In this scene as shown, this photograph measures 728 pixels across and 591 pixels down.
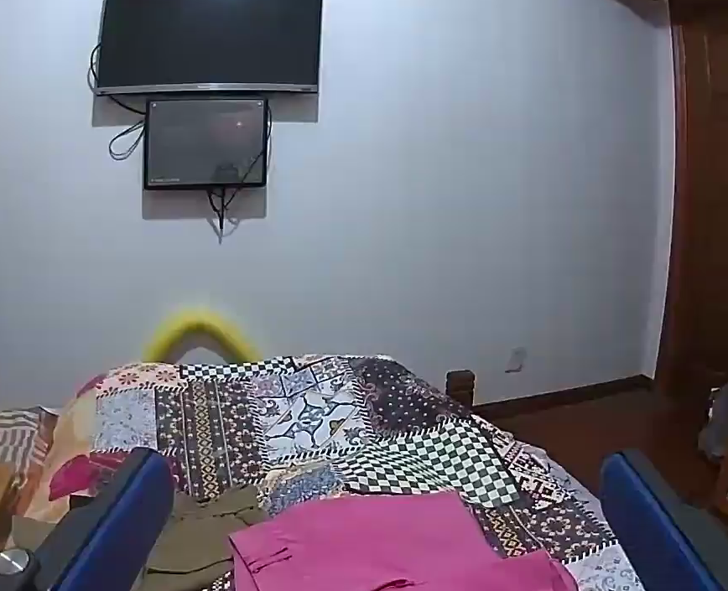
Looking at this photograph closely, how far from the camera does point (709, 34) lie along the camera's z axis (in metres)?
1.76

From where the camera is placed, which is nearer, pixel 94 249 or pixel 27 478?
pixel 27 478

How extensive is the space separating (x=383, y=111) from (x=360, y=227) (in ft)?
1.38

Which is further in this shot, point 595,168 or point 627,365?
point 627,365

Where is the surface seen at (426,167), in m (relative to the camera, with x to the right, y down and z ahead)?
(0.225, -0.467, 1.831)

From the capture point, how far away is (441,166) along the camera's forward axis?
184.7cm

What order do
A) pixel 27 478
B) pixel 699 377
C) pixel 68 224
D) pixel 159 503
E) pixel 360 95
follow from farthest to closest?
pixel 699 377, pixel 360 95, pixel 68 224, pixel 27 478, pixel 159 503

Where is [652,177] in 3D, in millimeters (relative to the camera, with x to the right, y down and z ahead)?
(1393, -585, 2189)

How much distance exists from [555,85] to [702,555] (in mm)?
2207

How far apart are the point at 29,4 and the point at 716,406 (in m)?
2.95

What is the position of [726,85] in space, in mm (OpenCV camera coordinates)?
(1592, -950, 1733)

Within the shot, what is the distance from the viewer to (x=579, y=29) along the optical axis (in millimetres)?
1916

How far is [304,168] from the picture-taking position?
1.70 metres

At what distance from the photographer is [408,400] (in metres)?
0.93

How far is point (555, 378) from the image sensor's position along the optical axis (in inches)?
87.82

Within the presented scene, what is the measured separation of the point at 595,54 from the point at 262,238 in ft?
5.42

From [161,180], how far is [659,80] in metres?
2.29

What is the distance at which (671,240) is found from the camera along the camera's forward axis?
2186mm

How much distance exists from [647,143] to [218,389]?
7.281ft

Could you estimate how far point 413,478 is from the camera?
69.2 cm

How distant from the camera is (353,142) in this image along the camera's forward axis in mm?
1732

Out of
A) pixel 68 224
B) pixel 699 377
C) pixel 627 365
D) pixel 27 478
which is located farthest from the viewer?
pixel 627 365

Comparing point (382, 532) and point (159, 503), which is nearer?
point (159, 503)
